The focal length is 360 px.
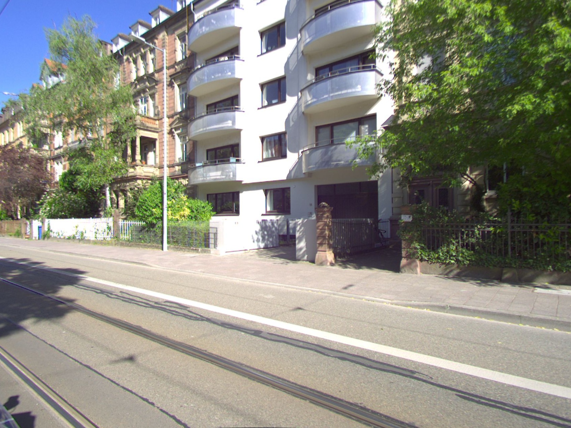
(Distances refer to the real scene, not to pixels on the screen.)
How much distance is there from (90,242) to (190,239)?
887 centimetres

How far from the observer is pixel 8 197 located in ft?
102

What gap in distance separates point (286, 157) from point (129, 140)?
13.6m

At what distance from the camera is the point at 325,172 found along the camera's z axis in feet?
56.8

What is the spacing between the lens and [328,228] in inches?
412

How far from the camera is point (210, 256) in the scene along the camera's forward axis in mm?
13486

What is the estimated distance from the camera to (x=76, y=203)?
2926 centimetres

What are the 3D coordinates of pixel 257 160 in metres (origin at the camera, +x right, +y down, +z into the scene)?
(-1.58, -2.87, 19.60)

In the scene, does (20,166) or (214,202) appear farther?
(20,166)

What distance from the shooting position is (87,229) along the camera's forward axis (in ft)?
67.4

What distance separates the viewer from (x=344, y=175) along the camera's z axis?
16686 mm

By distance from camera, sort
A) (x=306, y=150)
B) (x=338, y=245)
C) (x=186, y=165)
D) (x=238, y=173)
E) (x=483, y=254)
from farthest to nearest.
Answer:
(x=186, y=165) → (x=238, y=173) → (x=306, y=150) → (x=338, y=245) → (x=483, y=254)

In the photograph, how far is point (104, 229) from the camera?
19.3m

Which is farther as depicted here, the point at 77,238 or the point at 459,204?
the point at 77,238

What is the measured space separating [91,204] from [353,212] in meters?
25.9

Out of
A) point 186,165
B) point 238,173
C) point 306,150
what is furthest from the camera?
point 186,165

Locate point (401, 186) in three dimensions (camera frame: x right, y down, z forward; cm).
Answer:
(477, -110, 1507)

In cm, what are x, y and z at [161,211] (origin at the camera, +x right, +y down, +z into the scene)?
(-566, -12, 1592)

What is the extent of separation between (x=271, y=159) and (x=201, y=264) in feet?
29.3

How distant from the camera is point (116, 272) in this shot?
10.1m

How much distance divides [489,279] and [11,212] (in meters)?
39.4

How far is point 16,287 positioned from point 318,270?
7383 millimetres

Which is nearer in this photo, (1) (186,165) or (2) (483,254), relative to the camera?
(2) (483,254)
